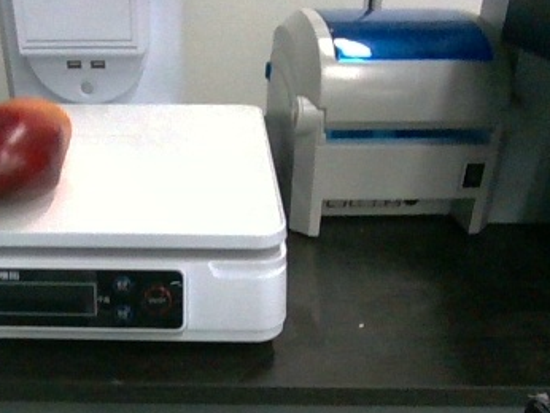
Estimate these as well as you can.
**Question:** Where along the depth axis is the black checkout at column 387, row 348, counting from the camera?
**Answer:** 42.7 centimeters

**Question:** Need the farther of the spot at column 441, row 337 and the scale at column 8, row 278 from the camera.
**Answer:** the spot at column 441, row 337

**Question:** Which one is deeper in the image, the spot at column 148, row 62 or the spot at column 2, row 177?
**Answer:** the spot at column 148, row 62

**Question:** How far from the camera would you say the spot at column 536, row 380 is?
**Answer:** 40.8 centimeters

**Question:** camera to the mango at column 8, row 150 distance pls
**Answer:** 35.7 centimeters

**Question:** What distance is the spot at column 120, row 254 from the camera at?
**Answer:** 36.5 centimeters

